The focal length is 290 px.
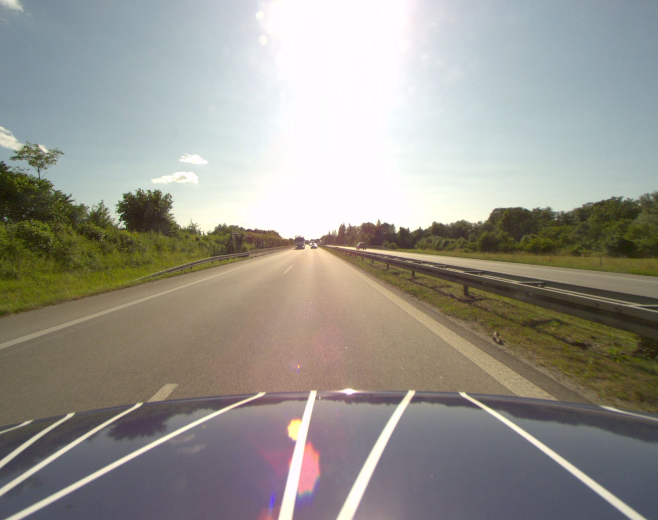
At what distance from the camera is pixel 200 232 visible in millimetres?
37077

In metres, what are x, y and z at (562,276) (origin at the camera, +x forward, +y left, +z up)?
(14.21, -10.78, -0.73)

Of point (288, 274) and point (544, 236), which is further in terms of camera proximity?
point (544, 236)

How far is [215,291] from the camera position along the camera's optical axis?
10.5m

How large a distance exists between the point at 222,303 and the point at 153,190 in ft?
80.8

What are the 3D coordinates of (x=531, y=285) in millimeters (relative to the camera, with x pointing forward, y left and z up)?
(10884, -7174, -902)

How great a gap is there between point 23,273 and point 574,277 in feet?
77.4

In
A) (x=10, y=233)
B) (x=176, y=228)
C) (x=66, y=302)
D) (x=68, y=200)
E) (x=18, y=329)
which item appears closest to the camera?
(x=18, y=329)

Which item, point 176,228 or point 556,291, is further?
point 176,228

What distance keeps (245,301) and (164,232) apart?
2445 cm

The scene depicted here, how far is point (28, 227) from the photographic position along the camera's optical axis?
13.2 m

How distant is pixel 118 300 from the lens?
9494 millimetres

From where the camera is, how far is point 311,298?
8.76 meters

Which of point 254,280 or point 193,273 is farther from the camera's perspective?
point 193,273

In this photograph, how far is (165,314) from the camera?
719 cm

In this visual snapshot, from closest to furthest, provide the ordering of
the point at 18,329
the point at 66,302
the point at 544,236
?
1. the point at 18,329
2. the point at 66,302
3. the point at 544,236

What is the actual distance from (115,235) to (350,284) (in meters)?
17.1

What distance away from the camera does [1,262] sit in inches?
411

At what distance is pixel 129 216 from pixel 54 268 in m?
13.4

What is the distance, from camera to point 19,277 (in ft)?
34.9

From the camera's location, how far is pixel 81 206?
1776cm

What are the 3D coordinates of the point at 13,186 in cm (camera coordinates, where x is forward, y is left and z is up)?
(1320, 1552, 358)

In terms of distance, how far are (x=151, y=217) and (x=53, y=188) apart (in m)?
10.6
